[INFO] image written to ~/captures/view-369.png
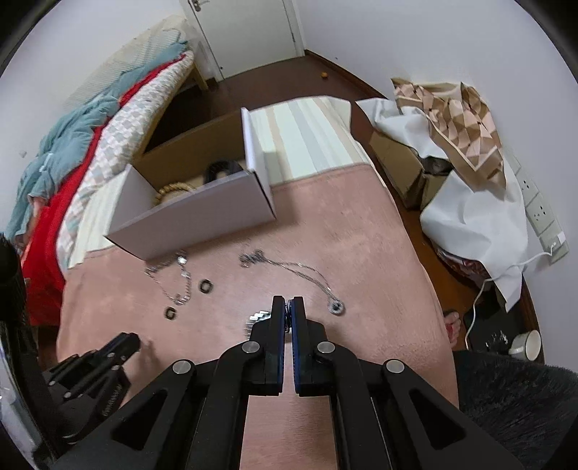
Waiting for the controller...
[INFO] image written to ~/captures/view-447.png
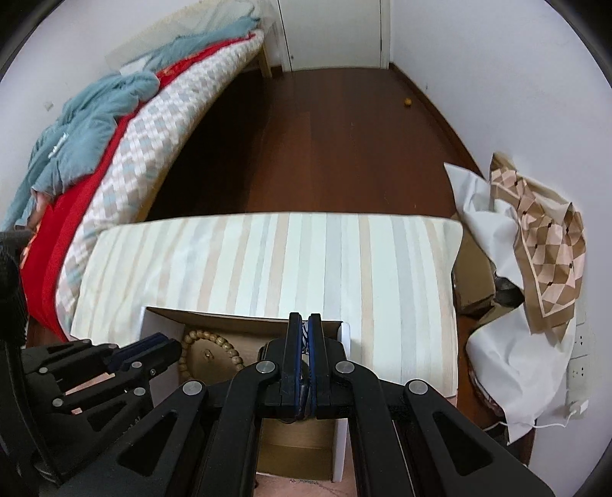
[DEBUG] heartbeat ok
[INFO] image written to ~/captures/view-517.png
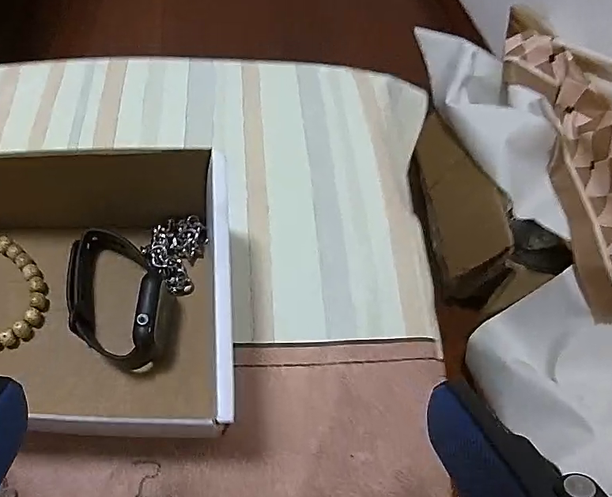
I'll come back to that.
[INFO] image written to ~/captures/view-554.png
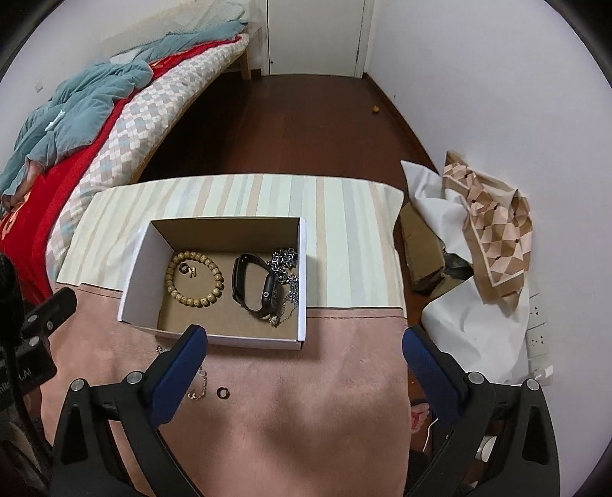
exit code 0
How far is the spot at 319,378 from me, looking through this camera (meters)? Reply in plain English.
The camera sees the spot at 319,378 at a depth of 0.225 m.
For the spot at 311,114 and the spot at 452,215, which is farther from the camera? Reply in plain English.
From the camera's viewpoint, the farther of the spot at 311,114 and the spot at 452,215 is the spot at 311,114.
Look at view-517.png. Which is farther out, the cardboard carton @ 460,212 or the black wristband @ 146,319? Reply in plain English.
Depth comparison of the cardboard carton @ 460,212 and the black wristband @ 146,319: the farther is the cardboard carton.
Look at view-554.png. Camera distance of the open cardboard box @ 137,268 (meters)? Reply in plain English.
The camera is separated from the open cardboard box @ 137,268 by 0.206 m.
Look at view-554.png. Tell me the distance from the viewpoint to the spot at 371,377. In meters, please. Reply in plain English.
The camera sees the spot at 371,377 at a depth of 0.226 m.
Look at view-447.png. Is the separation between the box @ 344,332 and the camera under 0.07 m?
No
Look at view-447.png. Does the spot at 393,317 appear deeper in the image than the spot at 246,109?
No
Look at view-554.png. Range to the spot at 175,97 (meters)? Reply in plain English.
Looking through the camera, the spot at 175,97 is about 0.564 m away.
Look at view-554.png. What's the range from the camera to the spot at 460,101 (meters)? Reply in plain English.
The range from the camera to the spot at 460,101 is 0.640 m.
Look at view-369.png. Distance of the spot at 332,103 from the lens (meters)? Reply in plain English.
Measured from the camera, the spot at 332,103 is 0.338 m away.
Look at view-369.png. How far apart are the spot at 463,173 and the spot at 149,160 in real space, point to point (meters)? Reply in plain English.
As the crow flies, the spot at 463,173 to the spot at 149,160 is 0.697 m.
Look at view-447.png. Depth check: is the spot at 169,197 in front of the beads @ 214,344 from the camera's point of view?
No
